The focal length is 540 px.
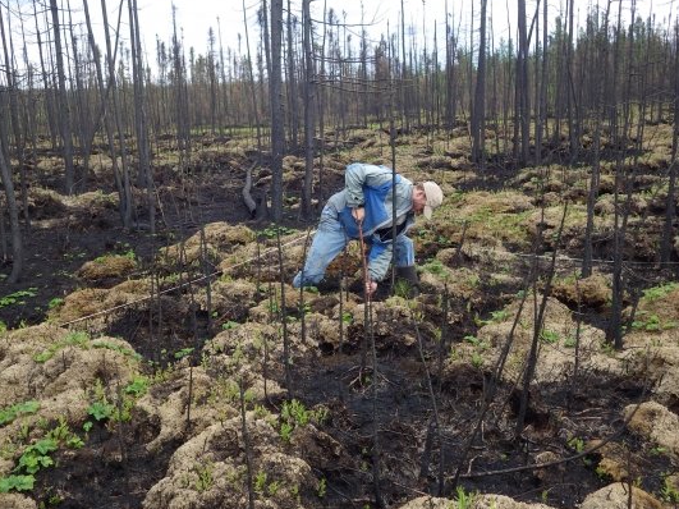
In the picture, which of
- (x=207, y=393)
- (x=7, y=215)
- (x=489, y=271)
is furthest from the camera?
(x=7, y=215)

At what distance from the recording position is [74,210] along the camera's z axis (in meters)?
12.4

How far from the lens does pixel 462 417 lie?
379 cm

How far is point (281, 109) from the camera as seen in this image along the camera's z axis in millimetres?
10514

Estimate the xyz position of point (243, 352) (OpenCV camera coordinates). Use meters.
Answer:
(-0.80, 0.81, 4.45)

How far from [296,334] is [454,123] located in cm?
2352

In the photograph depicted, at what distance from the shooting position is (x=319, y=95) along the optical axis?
19.2 m

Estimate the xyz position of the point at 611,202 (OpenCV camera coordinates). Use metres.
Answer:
(5.09, -0.97, 10.26)

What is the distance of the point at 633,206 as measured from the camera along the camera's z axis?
10.3 meters

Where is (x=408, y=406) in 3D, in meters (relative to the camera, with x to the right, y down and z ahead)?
(0.50, 1.11, 3.96)

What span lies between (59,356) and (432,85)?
25.2 meters

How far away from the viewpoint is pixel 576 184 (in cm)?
1245

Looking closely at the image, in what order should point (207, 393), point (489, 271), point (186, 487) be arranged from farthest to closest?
point (489, 271), point (207, 393), point (186, 487)

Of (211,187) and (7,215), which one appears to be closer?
(7,215)

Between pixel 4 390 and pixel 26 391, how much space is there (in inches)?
6.9

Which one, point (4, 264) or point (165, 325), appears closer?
point (165, 325)

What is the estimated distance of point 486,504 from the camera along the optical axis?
8.38 ft

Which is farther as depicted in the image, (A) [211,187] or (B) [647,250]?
(A) [211,187]

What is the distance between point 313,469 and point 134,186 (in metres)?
14.3

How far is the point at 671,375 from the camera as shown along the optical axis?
12.9 ft

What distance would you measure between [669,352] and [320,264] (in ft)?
11.4

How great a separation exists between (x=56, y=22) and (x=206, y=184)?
6.16 m

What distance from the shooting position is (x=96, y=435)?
3.52 meters
